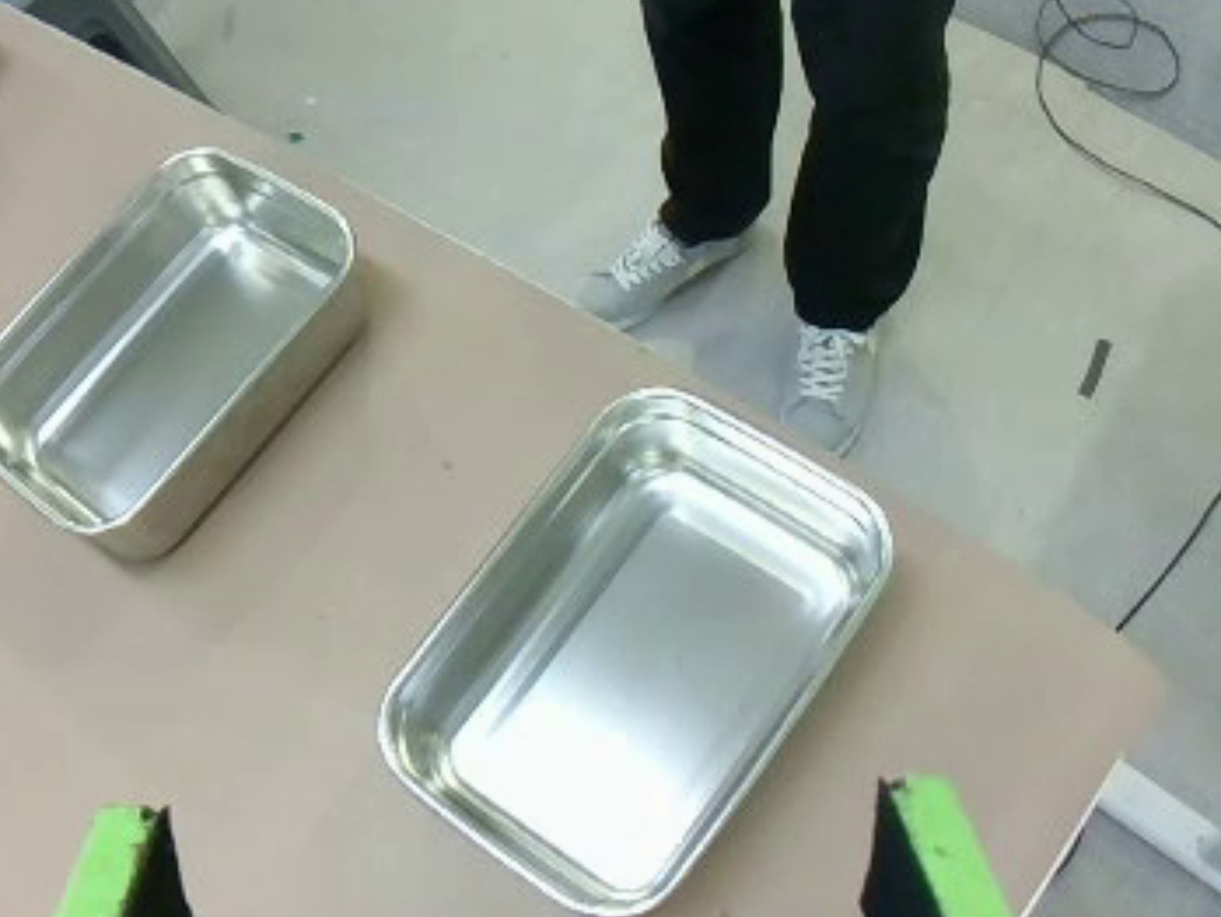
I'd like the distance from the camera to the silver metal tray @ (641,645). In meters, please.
0.506

